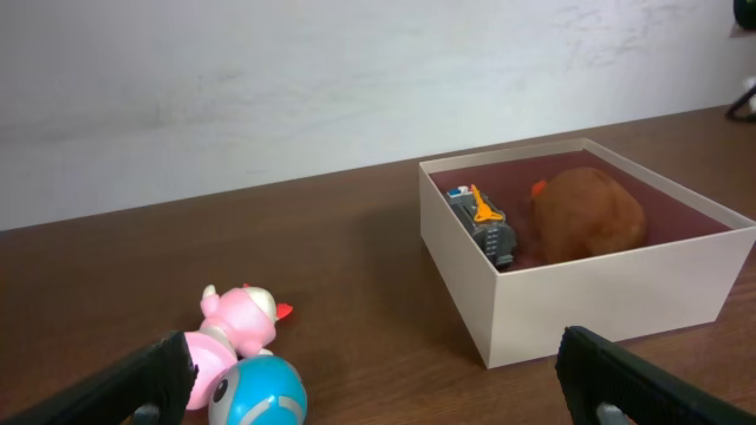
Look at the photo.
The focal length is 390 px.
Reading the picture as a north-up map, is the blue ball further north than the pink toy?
No
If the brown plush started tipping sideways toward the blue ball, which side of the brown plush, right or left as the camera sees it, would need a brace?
Left
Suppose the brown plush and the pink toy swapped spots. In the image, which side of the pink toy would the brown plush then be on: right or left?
Left
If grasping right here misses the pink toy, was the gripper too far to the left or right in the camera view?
Right
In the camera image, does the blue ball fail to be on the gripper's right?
Yes
